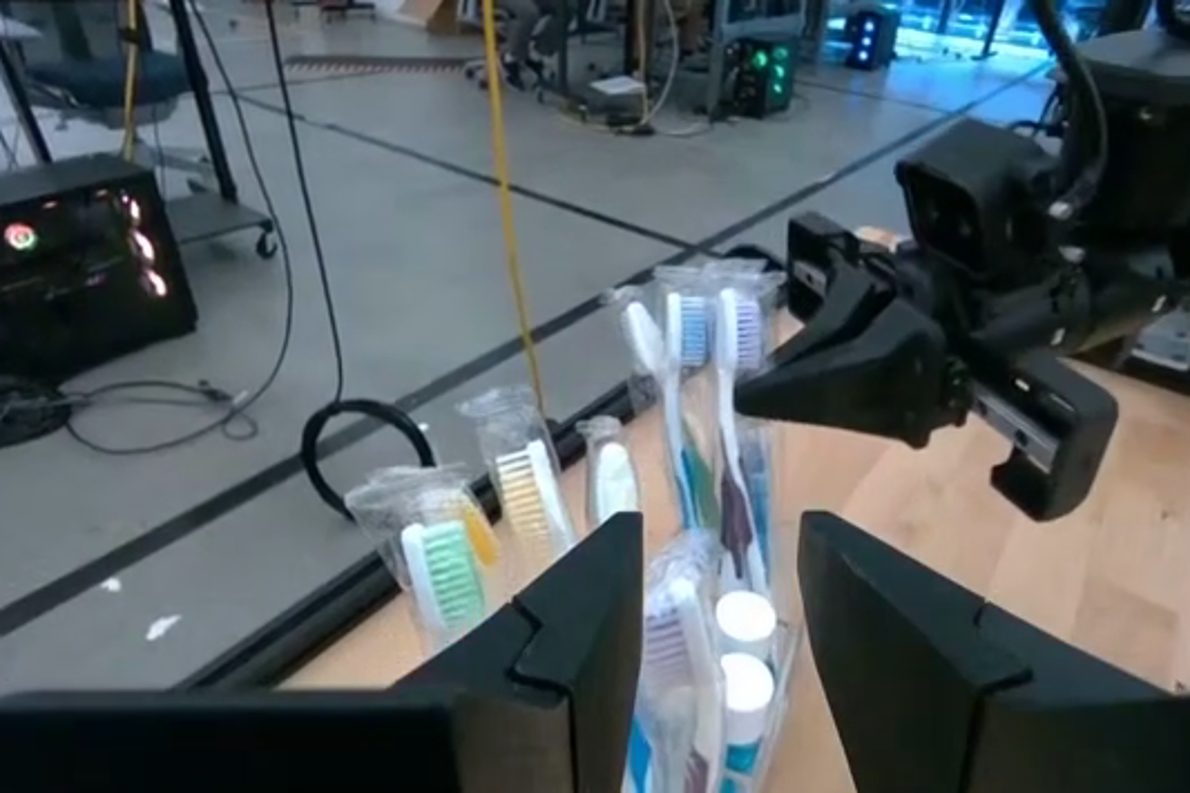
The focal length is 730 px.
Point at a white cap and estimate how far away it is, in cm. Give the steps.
Pixel: (746, 671)
Opposite edges: (745, 656), (753, 743)
Apparent span = √((753 - 745)² + (743 - 656)²) = 87 px
Actual span ≈ 2.7 cm
Depth = focal length × actual span / apparent span = 730 × 2.7 / 87 = 22.7 cm
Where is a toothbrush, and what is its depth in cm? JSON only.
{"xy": [737, 322], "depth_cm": 27.7}
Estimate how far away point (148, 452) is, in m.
1.735
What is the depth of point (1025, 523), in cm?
45.7
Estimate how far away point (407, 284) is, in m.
2.529
